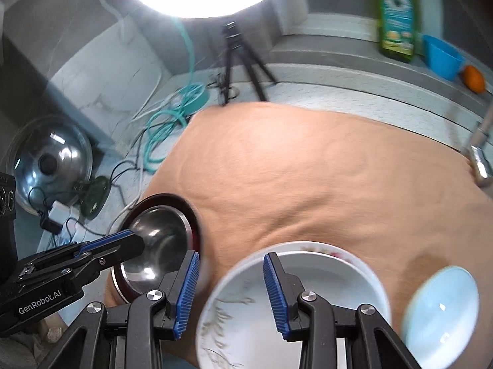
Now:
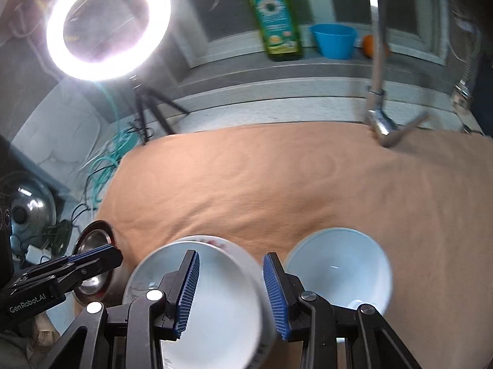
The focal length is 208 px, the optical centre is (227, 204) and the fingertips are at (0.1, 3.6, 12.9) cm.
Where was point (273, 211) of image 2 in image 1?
[394, 228]
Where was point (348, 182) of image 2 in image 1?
[452, 214]
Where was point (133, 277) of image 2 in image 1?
[225, 285]
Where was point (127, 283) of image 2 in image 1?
[212, 294]
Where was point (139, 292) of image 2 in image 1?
[225, 303]
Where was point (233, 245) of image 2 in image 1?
[359, 261]
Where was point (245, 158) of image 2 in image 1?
[366, 157]
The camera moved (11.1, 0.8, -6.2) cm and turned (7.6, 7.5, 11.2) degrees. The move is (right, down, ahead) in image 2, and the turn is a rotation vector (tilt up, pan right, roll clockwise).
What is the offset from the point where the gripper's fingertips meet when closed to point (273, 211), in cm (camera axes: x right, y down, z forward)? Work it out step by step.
Match in image 1: (394, 228)
Lens distortion: too large to triangulate
Depth ≈ 25.9 cm
Right of the camera ≈ 5.9 cm
Down from the camera ≈ 0.8 cm
Offset = (right, down, depth) - fingertips = (5.9, 0.8, 25.9) - (0.1, 3.6, 12.9) = (5.8, -2.8, 13.0) cm
Would the fingertips close on that exact spot? no
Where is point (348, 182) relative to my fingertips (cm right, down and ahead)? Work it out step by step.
Match in image 1: (452, 214)
Lens distortion: too large to triangulate
Depth ≈ 23.7 cm
Right of the camera ≈ 15.9 cm
Down from the camera ≈ -3.0 cm
Offset = (right, down, depth) - fingertips = (15.9, -3.0, 23.7) - (0.1, 3.6, 12.9) = (15.8, -6.6, 10.8) cm
Would the fingertips close on that exact spot? no
